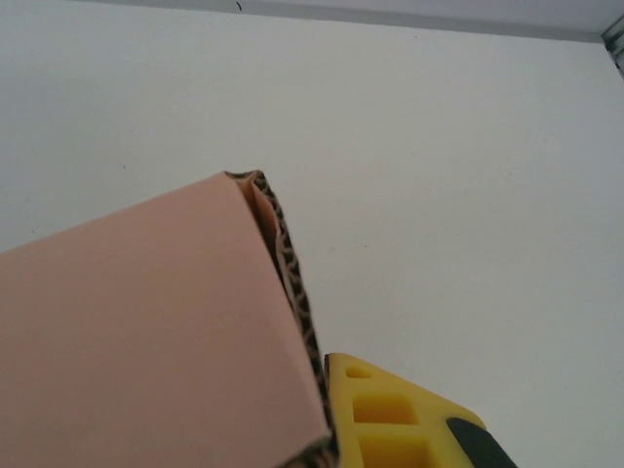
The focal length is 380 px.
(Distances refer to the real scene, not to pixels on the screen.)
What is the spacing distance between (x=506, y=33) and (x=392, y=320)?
0.357m

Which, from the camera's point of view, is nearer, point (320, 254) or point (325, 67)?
point (320, 254)

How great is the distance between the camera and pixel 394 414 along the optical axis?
71mm

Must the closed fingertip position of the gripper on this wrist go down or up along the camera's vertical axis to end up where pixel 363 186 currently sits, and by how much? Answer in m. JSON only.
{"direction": "up", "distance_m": 0.072}

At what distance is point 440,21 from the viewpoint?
1.294 feet

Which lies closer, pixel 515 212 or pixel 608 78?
pixel 515 212

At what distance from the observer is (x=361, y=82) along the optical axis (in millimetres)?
337

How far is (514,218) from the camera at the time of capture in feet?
1.059

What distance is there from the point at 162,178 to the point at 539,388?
303 mm

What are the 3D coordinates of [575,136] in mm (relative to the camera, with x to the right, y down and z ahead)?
(267, -100, 385)

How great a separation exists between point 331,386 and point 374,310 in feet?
0.627

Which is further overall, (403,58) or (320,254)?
(403,58)

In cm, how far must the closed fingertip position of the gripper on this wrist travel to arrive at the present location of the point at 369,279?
17.8

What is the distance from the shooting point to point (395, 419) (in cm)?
7.1

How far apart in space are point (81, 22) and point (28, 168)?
0.429 ft

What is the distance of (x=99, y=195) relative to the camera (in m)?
0.242

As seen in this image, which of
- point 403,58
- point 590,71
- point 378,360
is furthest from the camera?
point 590,71

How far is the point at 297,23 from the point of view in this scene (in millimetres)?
346

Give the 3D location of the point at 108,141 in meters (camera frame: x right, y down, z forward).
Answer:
(-0.140, -0.062, 0.257)

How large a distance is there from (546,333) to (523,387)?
0.049 metres

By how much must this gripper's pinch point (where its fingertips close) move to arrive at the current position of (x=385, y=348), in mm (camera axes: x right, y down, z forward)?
(46, 41, 158)

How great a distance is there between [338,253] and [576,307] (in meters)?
0.203

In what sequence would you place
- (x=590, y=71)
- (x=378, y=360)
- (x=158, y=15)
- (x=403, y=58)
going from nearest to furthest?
(x=378, y=360) → (x=158, y=15) → (x=403, y=58) → (x=590, y=71)

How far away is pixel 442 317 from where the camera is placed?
0.271 meters

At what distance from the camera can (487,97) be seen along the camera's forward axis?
1.222 feet

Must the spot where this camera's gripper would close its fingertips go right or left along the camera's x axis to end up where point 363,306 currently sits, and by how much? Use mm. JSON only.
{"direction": "right", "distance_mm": 32}

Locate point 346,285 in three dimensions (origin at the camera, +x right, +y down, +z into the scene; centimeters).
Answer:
(2.2, 3.5, 26.1)
